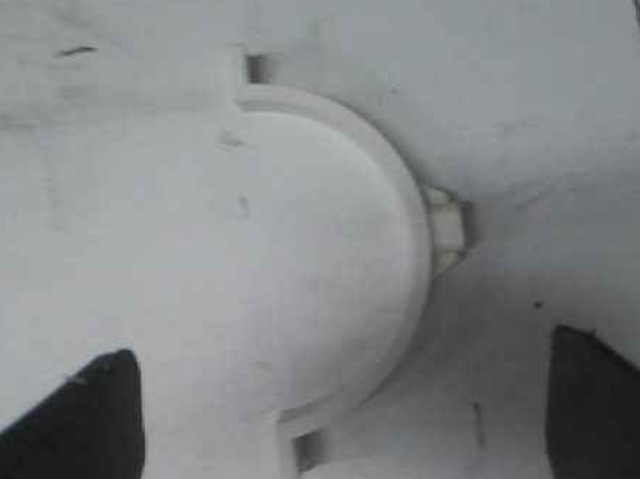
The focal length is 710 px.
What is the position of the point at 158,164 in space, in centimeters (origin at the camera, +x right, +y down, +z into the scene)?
(-6.0, -2.8, 26.5)

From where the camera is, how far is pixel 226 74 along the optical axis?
0.266 metres

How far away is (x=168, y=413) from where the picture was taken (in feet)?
0.855

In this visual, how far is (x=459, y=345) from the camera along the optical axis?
26.0cm

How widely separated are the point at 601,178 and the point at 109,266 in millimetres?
184

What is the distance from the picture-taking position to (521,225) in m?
0.261

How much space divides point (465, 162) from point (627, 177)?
6.0cm

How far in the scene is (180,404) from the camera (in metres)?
0.261

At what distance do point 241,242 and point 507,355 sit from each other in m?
0.105

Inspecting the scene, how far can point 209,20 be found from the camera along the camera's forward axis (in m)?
0.267

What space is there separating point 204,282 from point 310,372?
50mm

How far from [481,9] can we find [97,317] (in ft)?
0.598

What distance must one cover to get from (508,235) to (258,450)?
0.119 metres

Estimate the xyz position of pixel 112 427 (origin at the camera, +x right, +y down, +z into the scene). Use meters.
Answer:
(-0.029, 0.027, 0.104)

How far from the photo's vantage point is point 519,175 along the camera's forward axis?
0.262 meters

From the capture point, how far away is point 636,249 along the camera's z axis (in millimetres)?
260

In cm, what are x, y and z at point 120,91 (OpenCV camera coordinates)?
(-7.4, -5.5, 26.7)

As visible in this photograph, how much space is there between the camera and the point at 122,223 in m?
0.264
